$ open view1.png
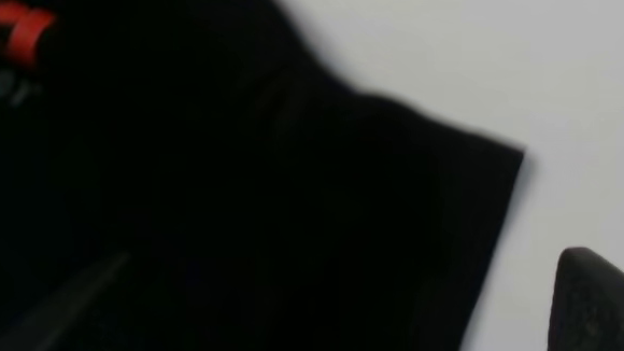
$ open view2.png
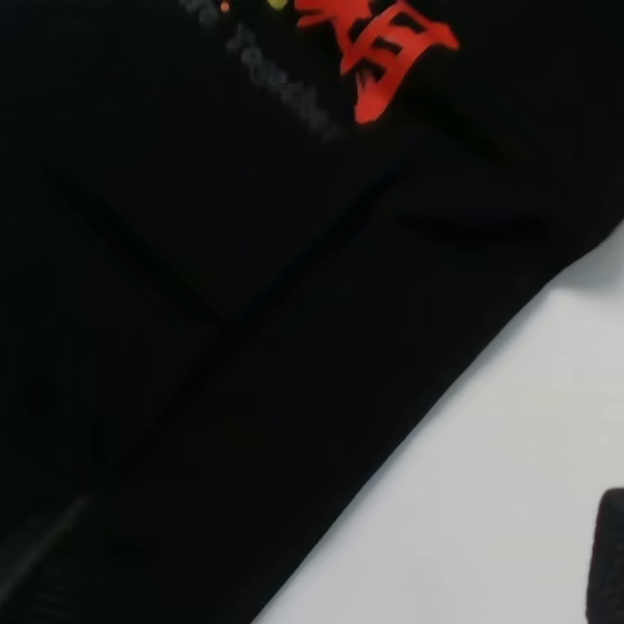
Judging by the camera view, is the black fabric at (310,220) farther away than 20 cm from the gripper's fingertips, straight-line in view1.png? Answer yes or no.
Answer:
no
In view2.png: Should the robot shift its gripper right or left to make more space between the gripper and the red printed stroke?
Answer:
left
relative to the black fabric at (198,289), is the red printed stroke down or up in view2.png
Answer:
up
